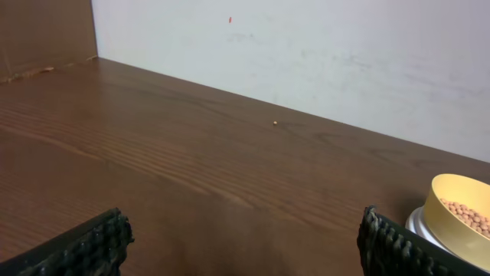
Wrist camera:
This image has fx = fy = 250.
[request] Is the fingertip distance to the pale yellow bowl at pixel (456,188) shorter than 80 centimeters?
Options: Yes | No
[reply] Yes
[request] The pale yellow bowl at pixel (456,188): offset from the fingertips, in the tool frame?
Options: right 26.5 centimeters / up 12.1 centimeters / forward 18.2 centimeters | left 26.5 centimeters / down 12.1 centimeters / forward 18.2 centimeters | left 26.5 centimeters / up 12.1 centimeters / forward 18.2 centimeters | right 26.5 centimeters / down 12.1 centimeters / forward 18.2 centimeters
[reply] right 26.5 centimeters / down 12.1 centimeters / forward 18.2 centimeters
